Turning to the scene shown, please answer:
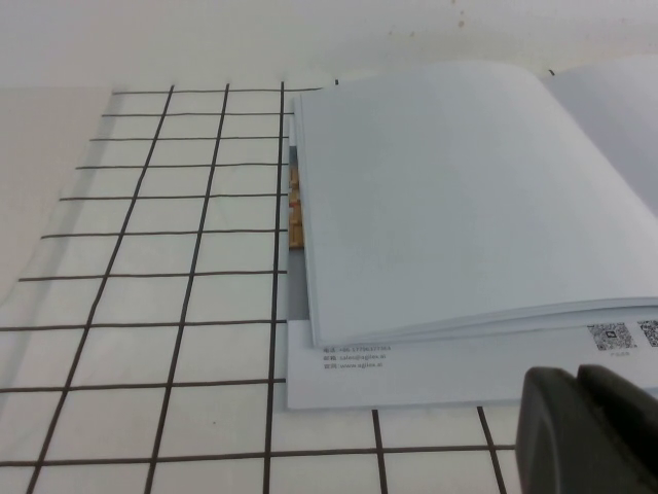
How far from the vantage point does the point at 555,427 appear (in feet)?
0.30

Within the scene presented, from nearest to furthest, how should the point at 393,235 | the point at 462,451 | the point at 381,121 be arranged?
the point at 462,451 < the point at 393,235 < the point at 381,121

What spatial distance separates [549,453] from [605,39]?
591mm

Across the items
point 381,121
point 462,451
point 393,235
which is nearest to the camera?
point 462,451

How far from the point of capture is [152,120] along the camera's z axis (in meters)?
0.54

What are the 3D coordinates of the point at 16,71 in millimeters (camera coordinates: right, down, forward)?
(-287, -172, 583)

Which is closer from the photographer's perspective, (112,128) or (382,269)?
(382,269)

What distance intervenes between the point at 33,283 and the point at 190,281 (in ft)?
0.31

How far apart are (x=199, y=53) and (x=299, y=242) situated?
271mm

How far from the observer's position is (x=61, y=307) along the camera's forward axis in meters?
0.36

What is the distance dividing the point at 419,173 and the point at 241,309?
0.16 metres

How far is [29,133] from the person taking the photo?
527 mm

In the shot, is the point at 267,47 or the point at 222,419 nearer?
the point at 222,419

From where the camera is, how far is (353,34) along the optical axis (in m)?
0.57

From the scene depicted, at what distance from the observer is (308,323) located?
13.67 inches

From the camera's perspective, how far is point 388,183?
1.409 ft

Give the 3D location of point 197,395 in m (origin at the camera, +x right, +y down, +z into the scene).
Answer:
(-0.064, 0.071, 0.313)

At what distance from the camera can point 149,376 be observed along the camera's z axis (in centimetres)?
32.3

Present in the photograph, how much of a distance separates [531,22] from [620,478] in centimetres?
57.4

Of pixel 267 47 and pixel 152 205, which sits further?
pixel 267 47

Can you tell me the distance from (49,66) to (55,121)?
7.6cm

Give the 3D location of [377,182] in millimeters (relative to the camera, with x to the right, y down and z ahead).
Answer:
(37, -51, 432)

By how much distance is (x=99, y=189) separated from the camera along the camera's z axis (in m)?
0.46
